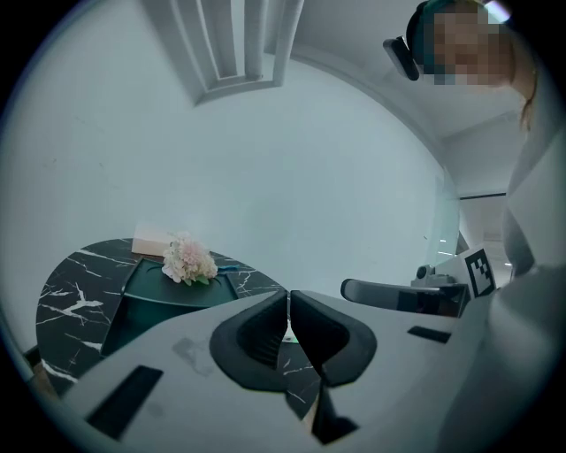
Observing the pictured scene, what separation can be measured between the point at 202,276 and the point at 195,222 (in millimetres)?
535

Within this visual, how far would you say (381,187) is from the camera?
2.899 feet

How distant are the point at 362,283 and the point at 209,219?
31.12 inches

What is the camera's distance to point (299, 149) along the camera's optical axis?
2.571 ft

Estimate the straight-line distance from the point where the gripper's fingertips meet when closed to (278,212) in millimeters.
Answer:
674

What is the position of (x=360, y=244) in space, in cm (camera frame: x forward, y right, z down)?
(85.2, 52.0, 12.7)

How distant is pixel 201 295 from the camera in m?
0.242

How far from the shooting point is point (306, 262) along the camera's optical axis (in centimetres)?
79.4

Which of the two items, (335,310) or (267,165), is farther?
(267,165)

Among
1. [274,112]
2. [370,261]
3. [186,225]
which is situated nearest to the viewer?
[186,225]

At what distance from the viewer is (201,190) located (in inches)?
27.51

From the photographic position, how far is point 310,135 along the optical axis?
794mm

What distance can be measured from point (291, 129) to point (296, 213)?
0.571 metres

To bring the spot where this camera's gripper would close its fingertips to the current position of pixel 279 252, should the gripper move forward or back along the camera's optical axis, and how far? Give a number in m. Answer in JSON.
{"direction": "forward", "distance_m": 0.660}

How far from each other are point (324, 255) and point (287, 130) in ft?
2.783

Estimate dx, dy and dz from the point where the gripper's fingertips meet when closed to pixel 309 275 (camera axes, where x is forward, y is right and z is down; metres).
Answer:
(0.688, 0.145, 0.255)

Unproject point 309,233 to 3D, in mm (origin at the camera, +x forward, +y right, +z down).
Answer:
(796, 148, 41)

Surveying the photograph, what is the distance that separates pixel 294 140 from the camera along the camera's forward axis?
77.9cm

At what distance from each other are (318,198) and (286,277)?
52.3 centimetres

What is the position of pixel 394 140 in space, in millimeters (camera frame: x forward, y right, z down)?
(924, 1041, -822)

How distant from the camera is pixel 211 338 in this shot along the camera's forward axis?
0.135 ft

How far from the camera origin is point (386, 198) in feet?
2.925

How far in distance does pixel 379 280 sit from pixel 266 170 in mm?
1161

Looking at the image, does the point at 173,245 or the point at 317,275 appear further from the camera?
the point at 317,275

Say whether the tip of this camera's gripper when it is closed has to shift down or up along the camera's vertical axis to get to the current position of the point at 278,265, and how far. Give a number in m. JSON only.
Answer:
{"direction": "down", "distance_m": 0.181}

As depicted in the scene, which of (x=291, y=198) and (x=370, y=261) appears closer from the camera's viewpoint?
(x=291, y=198)

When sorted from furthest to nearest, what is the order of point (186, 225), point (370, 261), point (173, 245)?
point (370, 261) → point (186, 225) → point (173, 245)
